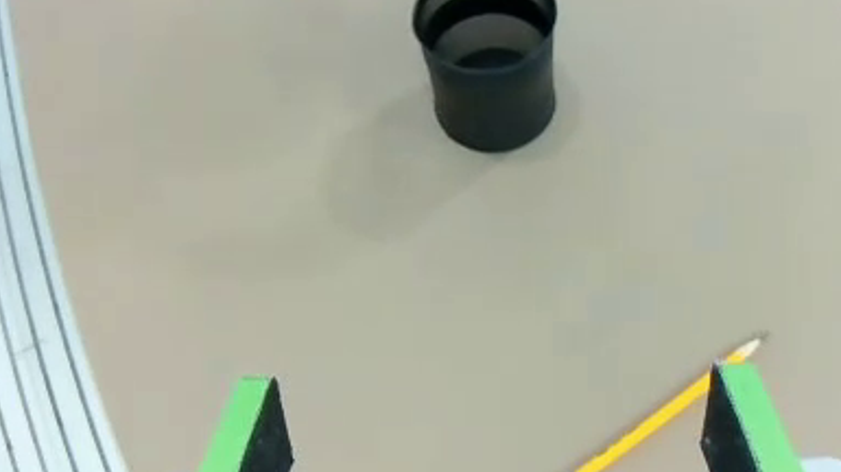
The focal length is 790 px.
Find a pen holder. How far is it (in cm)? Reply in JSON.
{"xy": [486, 14], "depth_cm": 49.6}
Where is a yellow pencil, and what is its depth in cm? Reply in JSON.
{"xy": [669, 414], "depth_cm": 43.0}
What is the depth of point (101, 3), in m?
0.609
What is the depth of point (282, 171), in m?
0.523
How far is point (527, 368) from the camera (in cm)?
45.4
